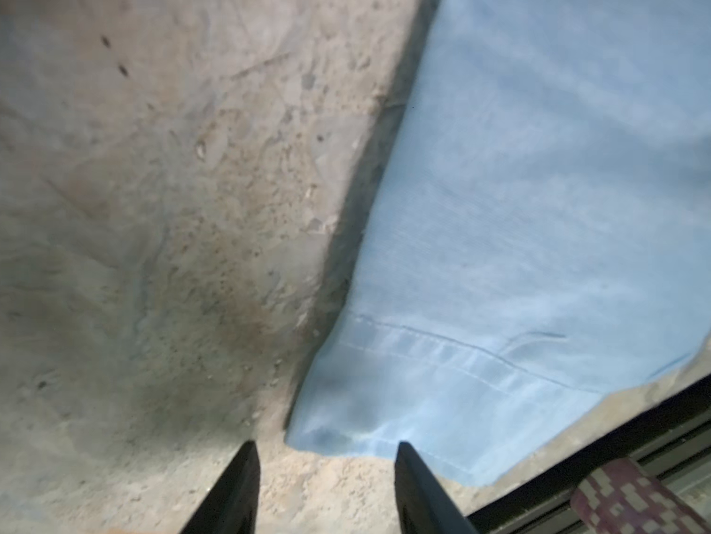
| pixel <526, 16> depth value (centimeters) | 7 |
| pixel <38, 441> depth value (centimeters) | 8 |
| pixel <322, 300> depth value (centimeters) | 9 |
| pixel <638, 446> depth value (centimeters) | 17 |
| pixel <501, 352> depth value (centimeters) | 10 |
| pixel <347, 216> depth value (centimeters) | 8 |
